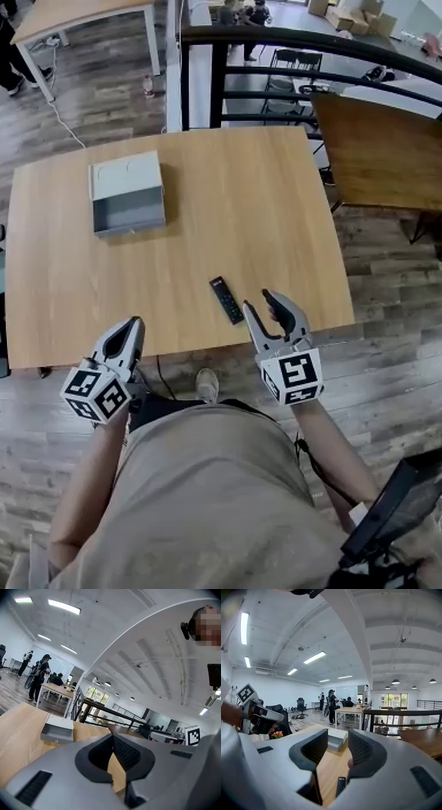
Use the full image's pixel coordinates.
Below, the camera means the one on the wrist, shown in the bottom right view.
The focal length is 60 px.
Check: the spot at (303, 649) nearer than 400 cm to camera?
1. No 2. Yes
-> 2
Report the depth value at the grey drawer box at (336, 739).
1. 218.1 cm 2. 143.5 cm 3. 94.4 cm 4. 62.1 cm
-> 4
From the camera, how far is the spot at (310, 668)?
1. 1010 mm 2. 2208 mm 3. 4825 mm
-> 3
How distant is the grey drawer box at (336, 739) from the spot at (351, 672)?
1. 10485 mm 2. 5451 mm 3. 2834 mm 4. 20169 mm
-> 2
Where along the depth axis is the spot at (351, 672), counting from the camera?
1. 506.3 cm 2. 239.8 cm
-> 1
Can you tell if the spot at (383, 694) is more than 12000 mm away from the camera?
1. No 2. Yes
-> 1
